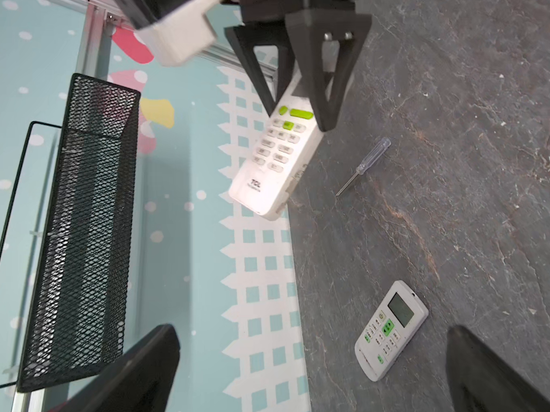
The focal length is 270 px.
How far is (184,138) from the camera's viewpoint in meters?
0.661

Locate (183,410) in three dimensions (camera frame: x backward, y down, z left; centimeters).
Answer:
(-50.4, 31.9, 14.8)

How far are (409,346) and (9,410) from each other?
0.539m

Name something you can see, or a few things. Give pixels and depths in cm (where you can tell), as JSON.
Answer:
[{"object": "TCL remote", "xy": [273, 163], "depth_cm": 21.8}, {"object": "clear-handled screwdriver", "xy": [363, 167]}]

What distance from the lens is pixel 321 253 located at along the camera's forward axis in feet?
1.789

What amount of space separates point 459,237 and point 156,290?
50.9cm

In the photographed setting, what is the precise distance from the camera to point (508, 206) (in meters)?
0.266

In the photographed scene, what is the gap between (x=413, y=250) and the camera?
0.365 m

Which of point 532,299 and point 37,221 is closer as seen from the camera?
point 532,299

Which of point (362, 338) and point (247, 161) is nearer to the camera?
point (247, 161)

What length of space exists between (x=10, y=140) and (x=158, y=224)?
26.6 cm

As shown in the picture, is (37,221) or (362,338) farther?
(37,221)

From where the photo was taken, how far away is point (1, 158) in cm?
50.9

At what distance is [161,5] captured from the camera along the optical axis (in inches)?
5.21

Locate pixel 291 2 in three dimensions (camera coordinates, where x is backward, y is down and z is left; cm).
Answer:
(-15.3, -11.3, -1.0)

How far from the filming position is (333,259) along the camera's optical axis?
20.22 inches

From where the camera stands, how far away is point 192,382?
0.522m

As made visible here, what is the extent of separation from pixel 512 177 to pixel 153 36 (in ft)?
1.129
